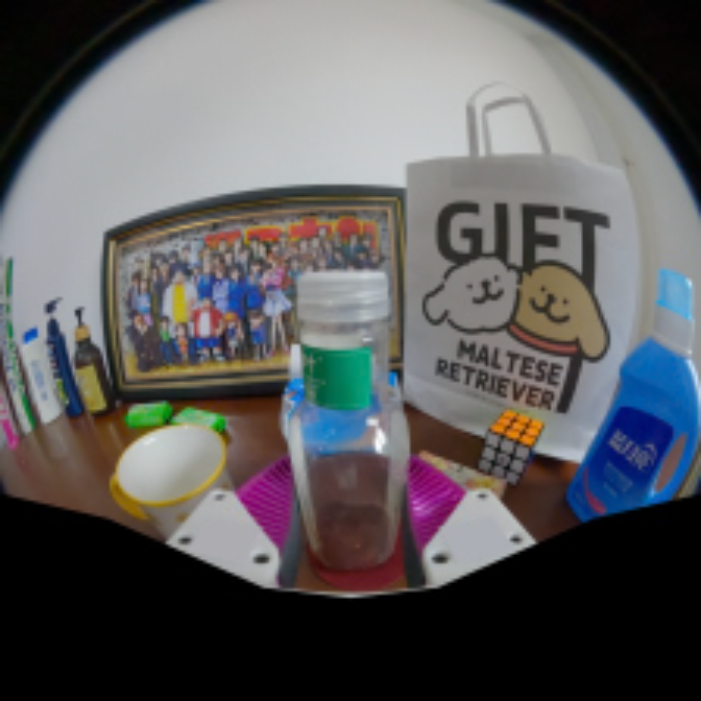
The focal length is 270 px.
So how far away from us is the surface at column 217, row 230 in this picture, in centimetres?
Roughly 39.1 cm.
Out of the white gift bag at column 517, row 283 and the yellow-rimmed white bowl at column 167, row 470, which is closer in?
The yellow-rimmed white bowl is closer.
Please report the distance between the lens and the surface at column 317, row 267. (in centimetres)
I'd estimate 43.1 cm.
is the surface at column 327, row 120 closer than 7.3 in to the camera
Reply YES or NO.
NO.
